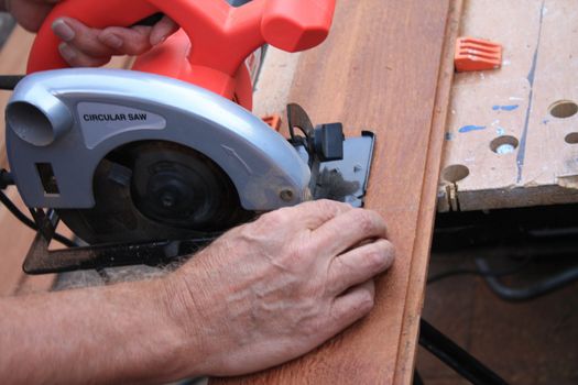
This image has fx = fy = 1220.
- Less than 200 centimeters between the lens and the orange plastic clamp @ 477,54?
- yes
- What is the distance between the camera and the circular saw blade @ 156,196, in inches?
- It's 38.3 inches away.
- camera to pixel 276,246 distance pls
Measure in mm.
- Around 902 millimeters.
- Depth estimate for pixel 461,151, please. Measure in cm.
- The camera is 100.9 centimeters from pixel 461,151.
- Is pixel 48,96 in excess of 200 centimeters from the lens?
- no
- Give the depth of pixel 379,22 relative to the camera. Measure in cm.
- Pixel 379,22 sits about 114.9 centimeters away.
